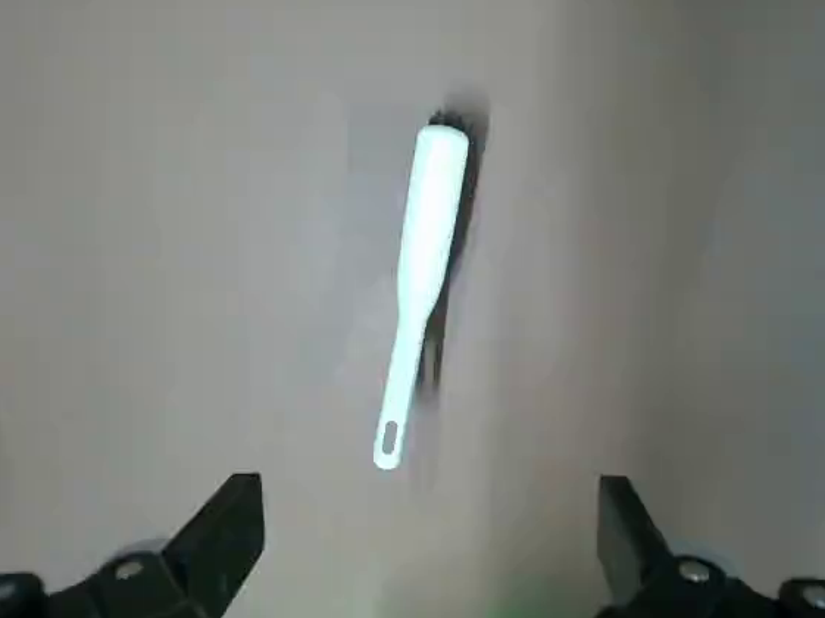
from the fingertips, is the slim cream brush at [422, 258] under 10 cm away
Answer yes or no. Answer: No
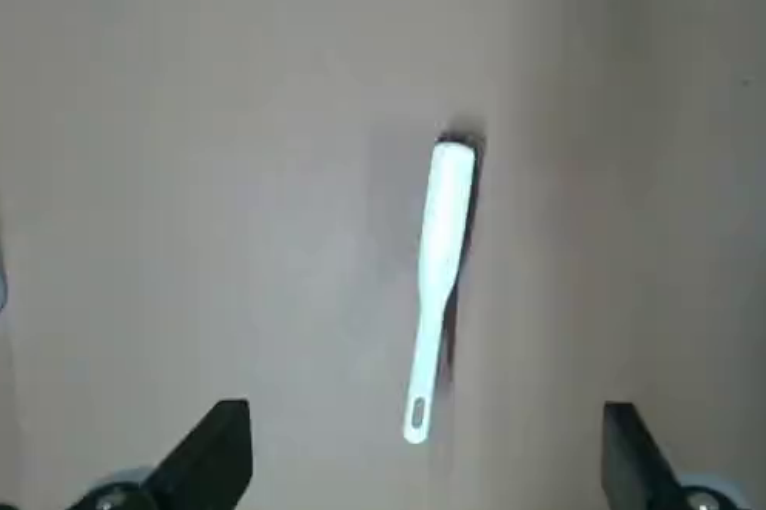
from the fingertips, is the brush under 70 cm away
Answer yes or no. Answer: Yes
